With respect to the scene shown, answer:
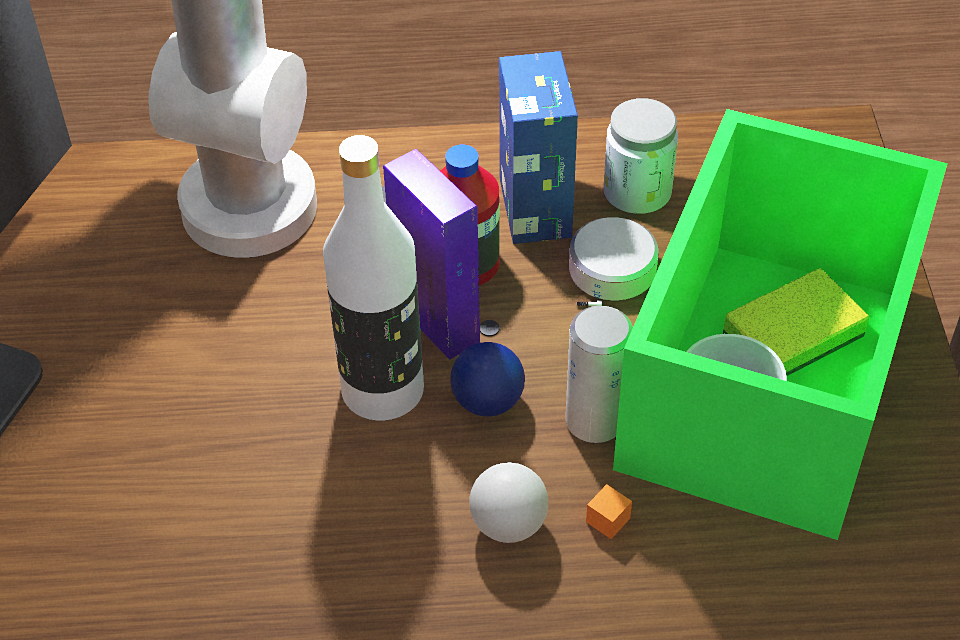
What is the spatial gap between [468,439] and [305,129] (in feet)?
4.403

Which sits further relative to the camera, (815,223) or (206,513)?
(815,223)

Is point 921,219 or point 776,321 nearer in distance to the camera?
point 921,219

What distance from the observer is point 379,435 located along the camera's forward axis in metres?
1.390

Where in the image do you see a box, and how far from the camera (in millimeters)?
(439, 249), 1337 millimeters

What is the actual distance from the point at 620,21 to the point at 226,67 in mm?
1525

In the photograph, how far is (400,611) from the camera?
127.5 cm

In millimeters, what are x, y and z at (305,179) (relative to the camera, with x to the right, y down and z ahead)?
(-175, -141, 1551)

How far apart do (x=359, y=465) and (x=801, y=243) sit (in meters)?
0.473

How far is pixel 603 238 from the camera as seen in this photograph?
1.494 m

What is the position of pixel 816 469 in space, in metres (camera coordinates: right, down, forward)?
(0.272, 0.121, 1.254)

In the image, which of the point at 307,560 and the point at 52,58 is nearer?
the point at 307,560

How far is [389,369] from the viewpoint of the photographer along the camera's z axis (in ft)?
4.419

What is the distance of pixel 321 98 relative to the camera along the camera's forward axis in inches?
105.31

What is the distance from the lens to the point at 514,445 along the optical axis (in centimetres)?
138.1

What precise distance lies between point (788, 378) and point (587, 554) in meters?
0.266

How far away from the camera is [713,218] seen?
1.428 metres

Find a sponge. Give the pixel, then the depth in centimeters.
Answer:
(801, 320), 142.9 centimeters

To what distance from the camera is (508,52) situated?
274.6 cm
